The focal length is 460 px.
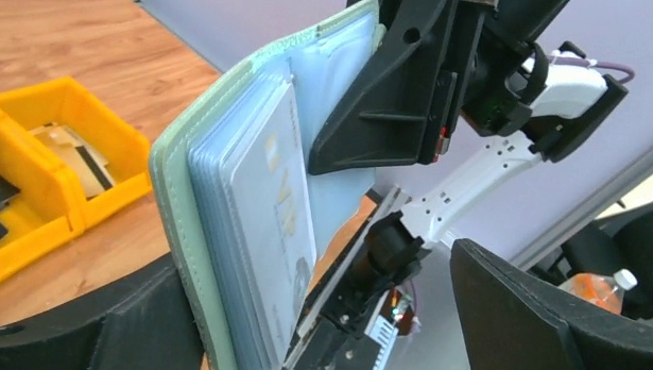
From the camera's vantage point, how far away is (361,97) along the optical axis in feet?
0.65

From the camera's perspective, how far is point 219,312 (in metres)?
0.13

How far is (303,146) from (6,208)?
0.48m

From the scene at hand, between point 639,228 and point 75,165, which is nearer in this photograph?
point 75,165

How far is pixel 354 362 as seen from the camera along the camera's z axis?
623 millimetres

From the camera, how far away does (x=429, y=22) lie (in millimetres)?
210

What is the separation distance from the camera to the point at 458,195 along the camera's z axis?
602mm

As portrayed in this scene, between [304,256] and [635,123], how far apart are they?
0.78 meters

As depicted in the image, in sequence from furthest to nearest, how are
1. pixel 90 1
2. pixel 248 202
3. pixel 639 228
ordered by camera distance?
pixel 639 228 > pixel 90 1 > pixel 248 202

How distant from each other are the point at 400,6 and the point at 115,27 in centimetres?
80.6

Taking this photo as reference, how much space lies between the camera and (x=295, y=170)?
158mm

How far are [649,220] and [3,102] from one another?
2.89 metres

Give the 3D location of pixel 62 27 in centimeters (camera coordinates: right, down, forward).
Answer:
(-45.3, -27.0, 78.4)

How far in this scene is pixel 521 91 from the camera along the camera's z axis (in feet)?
1.16

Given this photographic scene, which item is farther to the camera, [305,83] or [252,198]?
[305,83]

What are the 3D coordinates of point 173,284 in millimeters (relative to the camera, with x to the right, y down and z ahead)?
(-36, 23, 108)

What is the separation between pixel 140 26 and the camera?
907 millimetres

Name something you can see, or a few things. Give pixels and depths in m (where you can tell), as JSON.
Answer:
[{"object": "tan striped card", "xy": [78, 156]}, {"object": "holder", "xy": [237, 209], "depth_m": 0.113}]
